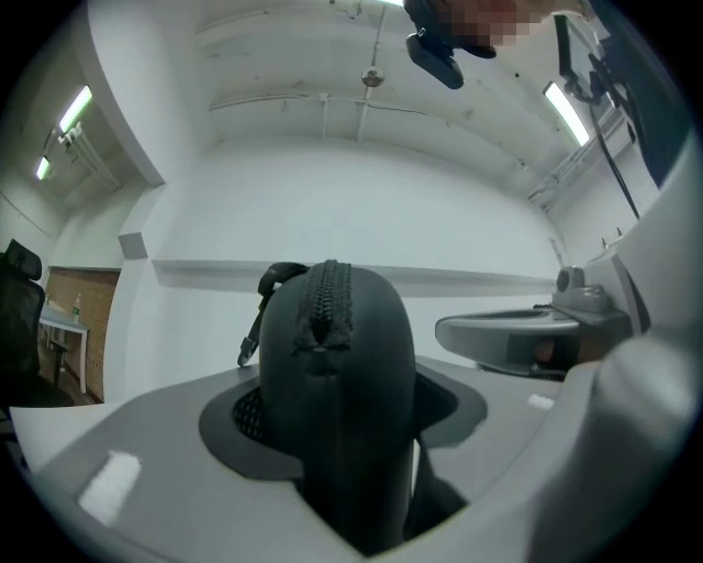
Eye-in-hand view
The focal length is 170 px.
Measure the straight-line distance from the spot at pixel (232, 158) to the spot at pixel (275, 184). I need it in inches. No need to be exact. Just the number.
28
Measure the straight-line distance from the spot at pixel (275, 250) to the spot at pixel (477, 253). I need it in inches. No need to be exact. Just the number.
57
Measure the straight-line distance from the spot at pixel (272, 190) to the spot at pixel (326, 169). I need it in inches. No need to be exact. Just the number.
19
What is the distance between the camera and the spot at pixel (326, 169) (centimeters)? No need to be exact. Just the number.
123
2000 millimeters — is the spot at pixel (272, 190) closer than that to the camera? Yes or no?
Yes.
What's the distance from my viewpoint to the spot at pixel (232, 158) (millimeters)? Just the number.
1213
